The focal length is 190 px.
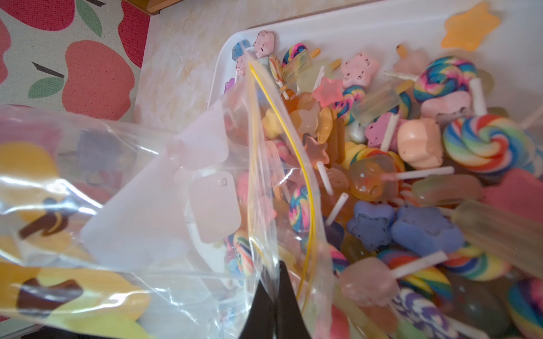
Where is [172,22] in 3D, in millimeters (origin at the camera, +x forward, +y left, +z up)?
(360, 189, 263)

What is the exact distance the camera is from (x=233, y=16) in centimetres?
23.8

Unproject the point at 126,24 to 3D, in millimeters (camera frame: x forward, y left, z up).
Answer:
(464, 359, 335)

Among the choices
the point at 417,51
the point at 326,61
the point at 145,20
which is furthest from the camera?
the point at 145,20

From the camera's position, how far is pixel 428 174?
8.3 centimetres

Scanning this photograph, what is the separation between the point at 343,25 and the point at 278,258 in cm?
15.9

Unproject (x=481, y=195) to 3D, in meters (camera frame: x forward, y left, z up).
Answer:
(0.073, -0.080, -0.009)

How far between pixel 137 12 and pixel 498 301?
713 millimetres

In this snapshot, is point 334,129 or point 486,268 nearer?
point 486,268

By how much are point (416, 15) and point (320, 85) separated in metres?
0.066

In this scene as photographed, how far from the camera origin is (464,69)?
94 mm

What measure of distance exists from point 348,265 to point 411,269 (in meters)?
0.023

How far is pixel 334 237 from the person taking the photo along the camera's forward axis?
3.85 inches

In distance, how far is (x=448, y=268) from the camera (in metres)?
0.077

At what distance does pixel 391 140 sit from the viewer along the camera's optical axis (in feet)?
0.313

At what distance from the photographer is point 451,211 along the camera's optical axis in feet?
0.252

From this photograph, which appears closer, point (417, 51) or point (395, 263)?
point (395, 263)

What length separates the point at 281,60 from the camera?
182 millimetres

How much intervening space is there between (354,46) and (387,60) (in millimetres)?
27

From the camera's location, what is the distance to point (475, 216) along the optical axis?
0.241 ft

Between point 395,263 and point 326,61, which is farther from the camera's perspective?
point 326,61

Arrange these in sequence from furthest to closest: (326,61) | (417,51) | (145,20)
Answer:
1. (145,20)
2. (326,61)
3. (417,51)
